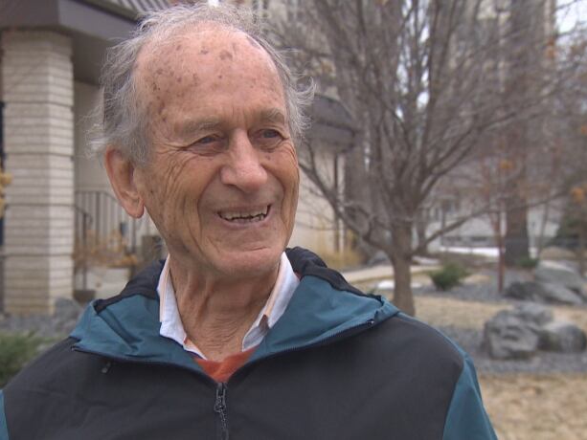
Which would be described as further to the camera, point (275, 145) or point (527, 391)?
point (527, 391)

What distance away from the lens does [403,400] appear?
4.49ft

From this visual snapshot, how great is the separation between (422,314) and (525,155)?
2.86 meters

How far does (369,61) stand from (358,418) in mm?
5177

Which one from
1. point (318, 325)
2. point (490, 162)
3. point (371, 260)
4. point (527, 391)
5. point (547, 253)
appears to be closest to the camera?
point (318, 325)

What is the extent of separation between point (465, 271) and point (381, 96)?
871 cm

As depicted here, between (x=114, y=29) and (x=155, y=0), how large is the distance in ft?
2.55

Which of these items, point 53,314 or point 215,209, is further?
point 53,314

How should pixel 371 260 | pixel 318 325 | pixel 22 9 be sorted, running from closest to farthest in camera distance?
pixel 318 325, pixel 22 9, pixel 371 260

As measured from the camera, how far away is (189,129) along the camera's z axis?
1473mm

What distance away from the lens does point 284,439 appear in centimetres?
136

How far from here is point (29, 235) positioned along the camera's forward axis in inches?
328

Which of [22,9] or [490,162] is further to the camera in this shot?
[490,162]

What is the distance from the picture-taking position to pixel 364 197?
810 cm

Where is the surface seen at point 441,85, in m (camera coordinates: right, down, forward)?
(1.34, -1.22, 6.50)

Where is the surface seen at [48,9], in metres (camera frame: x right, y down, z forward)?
(-2.78, -2.40, 7.98)

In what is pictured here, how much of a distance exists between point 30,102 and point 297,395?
25.5 feet

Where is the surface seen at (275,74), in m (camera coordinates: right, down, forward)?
(-0.04, -0.32, 1.55)

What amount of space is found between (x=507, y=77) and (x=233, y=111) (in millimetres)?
5804

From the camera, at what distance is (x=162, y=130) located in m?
1.52

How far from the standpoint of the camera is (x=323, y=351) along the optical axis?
1450 millimetres

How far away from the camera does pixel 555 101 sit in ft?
24.6

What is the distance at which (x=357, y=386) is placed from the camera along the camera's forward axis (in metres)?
1.40
